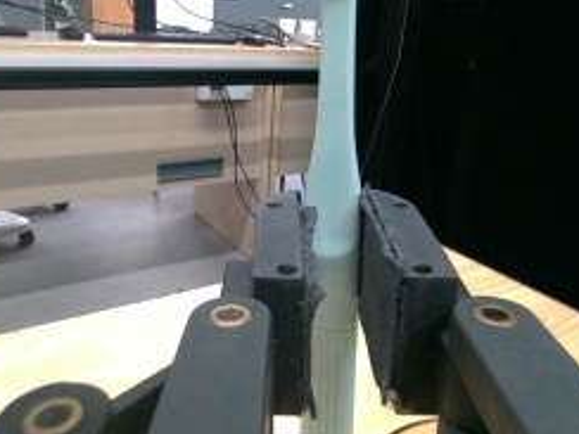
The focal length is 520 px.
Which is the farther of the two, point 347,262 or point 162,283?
point 162,283

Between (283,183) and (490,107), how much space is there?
69.9 cm

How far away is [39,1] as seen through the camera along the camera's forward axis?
62.64 inches

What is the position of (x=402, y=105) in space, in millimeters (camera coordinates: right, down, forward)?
(321, -319, 1471)

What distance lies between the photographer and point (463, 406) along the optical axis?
0.073m

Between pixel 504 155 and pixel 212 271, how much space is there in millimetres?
974

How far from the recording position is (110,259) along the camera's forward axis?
176.1cm

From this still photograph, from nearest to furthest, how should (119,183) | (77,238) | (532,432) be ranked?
(532,432) → (119,183) → (77,238)

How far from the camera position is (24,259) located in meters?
1.720

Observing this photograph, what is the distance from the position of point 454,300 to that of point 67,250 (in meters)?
1.907

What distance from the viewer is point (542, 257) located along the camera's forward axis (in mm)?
1259

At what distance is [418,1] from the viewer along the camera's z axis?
55.17 inches

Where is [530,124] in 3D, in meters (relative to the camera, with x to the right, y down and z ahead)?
(0.579, -0.223, 1.242)

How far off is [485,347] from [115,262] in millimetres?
1802

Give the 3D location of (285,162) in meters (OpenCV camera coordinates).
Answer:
(-0.013, -0.182, 1.715)

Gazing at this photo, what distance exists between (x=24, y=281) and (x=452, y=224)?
51.70 inches

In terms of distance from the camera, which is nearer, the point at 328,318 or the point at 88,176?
the point at 328,318

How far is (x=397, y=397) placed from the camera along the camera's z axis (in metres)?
0.083

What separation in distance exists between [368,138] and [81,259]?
104.2 centimetres

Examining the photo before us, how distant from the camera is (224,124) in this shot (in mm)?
1551

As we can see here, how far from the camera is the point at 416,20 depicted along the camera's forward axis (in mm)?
1414

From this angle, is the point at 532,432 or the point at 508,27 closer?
the point at 532,432

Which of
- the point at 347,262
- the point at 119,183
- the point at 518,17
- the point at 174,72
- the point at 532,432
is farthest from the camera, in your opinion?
the point at 119,183
